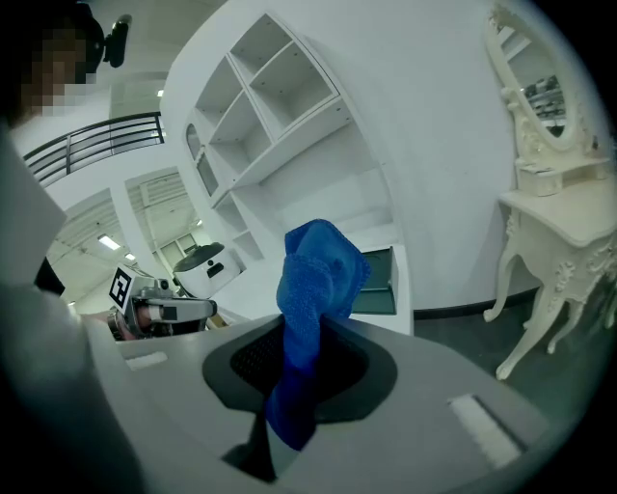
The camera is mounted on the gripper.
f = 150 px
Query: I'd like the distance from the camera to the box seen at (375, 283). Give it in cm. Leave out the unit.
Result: 25.8
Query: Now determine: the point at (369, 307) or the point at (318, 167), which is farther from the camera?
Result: point at (318, 167)
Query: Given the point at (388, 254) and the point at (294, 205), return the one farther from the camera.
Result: point at (294, 205)
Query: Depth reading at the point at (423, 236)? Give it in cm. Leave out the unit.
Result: 61.1
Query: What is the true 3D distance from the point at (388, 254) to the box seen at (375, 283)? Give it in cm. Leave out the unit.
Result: 9.7
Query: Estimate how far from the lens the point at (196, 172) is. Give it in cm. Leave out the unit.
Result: 81.3
